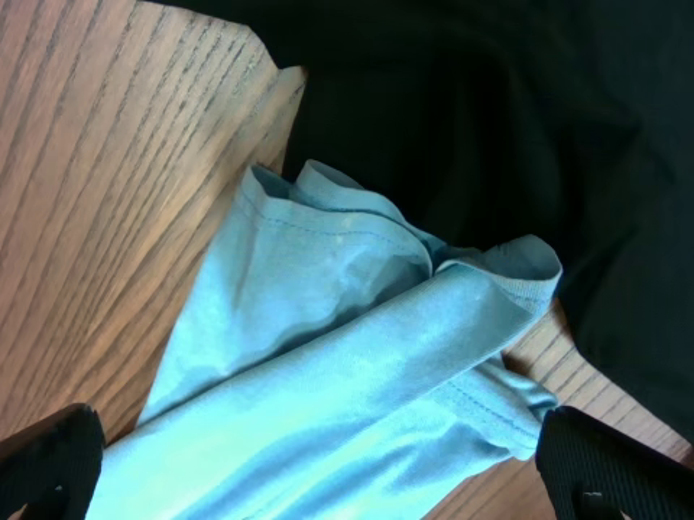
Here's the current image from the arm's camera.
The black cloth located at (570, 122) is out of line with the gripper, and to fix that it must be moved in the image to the left.
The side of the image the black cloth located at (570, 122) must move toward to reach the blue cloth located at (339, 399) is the left.
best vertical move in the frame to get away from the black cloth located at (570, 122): down
